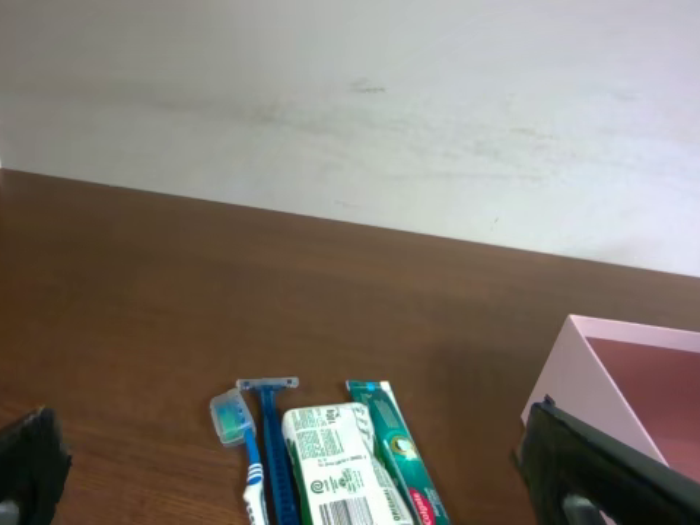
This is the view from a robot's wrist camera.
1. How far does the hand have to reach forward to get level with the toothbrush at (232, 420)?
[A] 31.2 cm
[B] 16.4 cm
B
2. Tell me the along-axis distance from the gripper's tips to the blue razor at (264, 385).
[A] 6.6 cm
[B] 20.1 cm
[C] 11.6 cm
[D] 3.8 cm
B
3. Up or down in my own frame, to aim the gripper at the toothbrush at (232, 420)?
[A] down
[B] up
A
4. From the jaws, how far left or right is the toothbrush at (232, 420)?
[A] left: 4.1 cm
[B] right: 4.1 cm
A
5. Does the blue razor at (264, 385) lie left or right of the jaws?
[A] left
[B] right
A
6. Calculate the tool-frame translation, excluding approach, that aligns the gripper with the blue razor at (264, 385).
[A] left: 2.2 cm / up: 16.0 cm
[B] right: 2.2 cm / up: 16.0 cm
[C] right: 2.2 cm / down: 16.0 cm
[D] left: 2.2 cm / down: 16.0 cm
D
